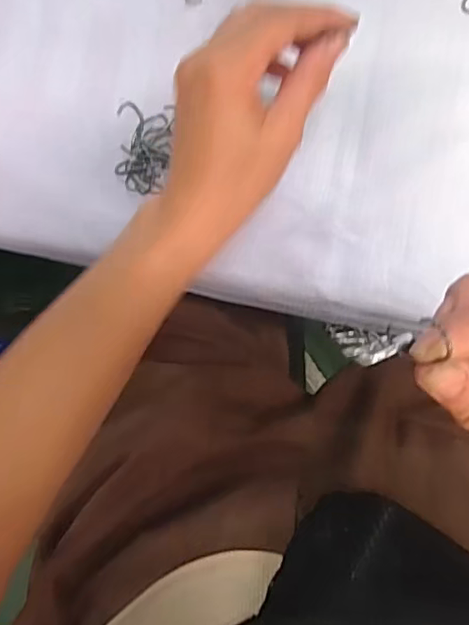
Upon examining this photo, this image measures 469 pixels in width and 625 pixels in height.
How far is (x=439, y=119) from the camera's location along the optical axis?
1.129 ft

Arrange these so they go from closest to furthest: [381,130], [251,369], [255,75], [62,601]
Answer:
[255,75] → [381,130] → [62,601] → [251,369]

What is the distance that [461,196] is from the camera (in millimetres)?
347

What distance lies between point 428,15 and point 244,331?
0.27 meters

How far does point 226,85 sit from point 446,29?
0.19 m

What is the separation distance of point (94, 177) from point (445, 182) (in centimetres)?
23.3

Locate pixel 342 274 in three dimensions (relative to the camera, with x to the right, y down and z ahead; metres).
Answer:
(0.070, -0.026, 0.358)

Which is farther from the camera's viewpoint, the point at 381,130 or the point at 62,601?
the point at 62,601

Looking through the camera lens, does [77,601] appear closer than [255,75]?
No

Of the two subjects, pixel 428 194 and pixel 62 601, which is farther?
pixel 62 601

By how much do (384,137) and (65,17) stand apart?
0.778ft

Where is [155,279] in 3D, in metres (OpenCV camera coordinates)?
(-0.038, -0.017, 0.266)

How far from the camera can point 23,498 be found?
0.28 m

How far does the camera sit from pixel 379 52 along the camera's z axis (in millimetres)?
344

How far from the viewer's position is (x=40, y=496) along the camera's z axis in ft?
0.94

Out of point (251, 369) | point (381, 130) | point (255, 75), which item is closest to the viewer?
point (255, 75)

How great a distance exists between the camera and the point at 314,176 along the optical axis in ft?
1.17

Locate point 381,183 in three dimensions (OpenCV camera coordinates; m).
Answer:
(0.095, -0.084, 0.352)

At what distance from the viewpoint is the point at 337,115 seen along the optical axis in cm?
35.0

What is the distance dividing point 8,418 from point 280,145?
17.8cm

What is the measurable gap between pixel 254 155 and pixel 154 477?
0.25 meters

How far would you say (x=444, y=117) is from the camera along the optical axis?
0.34 metres

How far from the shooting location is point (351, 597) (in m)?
0.30
